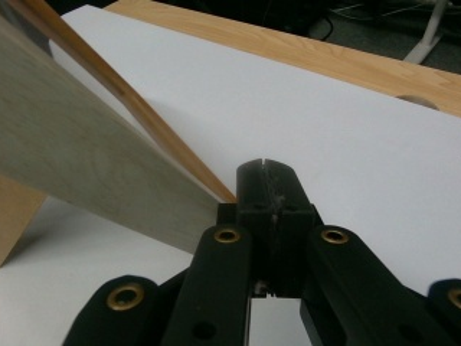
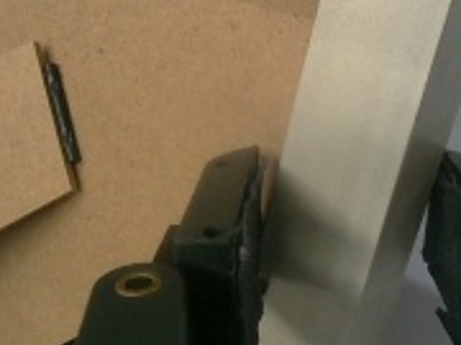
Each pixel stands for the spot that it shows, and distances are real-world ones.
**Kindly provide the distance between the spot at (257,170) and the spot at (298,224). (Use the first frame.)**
Close to 1.3 inches.

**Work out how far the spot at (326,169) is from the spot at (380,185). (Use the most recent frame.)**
The distance is about 0.4 inches.

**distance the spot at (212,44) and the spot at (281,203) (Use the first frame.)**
Close to 14.6 inches.

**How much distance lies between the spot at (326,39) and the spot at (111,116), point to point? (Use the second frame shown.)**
Around 3.5 inches.

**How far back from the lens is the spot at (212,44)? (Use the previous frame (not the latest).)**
The camera is 16.0 inches from the spot at (212,44).

